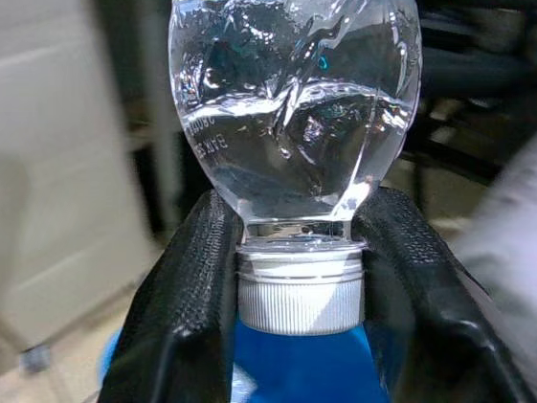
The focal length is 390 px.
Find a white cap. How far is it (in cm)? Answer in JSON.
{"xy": [303, 288], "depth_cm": 7.1}
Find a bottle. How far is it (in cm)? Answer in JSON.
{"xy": [295, 51], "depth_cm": 8.8}
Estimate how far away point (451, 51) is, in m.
0.867
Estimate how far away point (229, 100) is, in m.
0.090
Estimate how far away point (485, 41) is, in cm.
86.0
